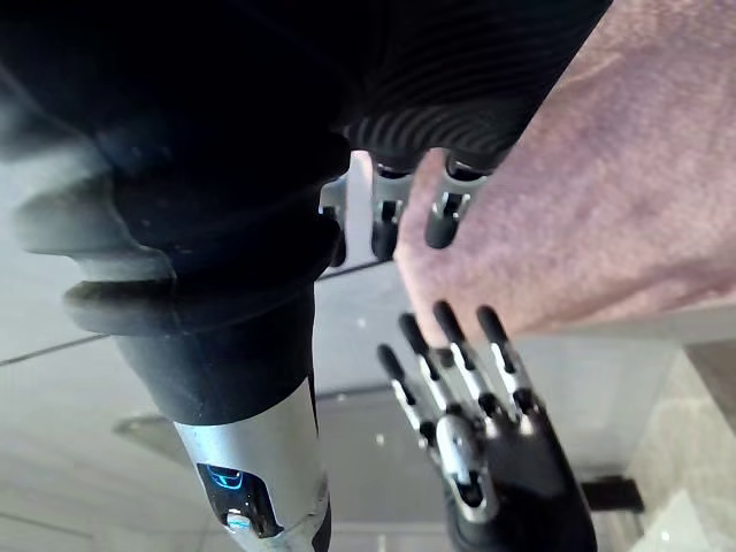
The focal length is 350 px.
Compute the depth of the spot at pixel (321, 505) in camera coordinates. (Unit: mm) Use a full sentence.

The spot at pixel (321, 505) sits 121 mm from the camera.

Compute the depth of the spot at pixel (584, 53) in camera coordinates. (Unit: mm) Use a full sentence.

The spot at pixel (584, 53) sits 203 mm from the camera.

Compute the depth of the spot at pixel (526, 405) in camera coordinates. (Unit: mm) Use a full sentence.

The spot at pixel (526, 405) sits 252 mm from the camera.

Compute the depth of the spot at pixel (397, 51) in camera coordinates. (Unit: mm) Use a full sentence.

The spot at pixel (397, 51) sits 62 mm from the camera.

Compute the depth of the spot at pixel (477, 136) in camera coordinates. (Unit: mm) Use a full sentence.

The spot at pixel (477, 136) sits 92 mm from the camera.

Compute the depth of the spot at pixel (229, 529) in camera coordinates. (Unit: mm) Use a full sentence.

The spot at pixel (229, 529) sits 105 mm from the camera.

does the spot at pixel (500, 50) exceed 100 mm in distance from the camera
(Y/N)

N.

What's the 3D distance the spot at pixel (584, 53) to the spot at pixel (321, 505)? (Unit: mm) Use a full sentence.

Taking depth into account, the spot at pixel (584, 53) and the spot at pixel (321, 505) are 274 mm apart.

